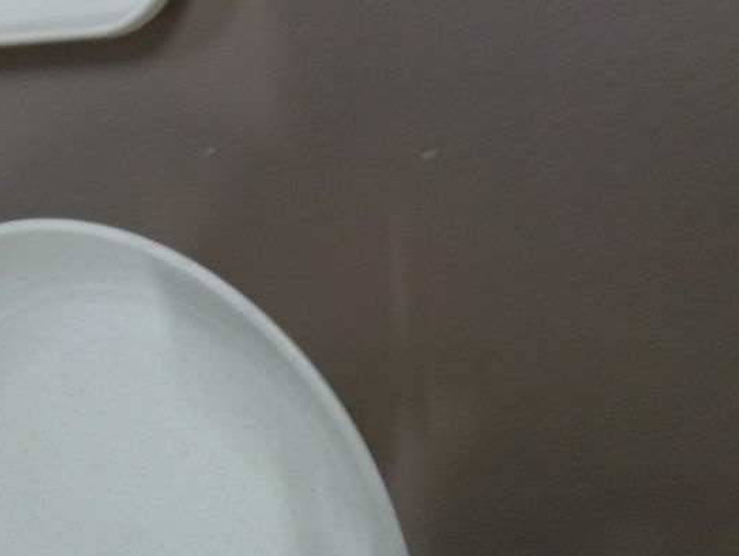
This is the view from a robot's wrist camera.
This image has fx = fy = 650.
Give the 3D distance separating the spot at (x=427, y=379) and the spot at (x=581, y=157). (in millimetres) That's roughly 84 mm.
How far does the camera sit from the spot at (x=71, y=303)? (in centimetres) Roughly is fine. The depth is 19 cm.
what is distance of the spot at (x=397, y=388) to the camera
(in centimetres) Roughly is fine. The depth is 22 cm.
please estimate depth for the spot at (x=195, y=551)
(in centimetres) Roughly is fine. It's roughly 18 cm from the lens.
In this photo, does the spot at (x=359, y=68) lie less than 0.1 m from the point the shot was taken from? No.
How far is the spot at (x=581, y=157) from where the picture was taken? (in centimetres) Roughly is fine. The camera is 19 cm from the spot at (x=581, y=157).
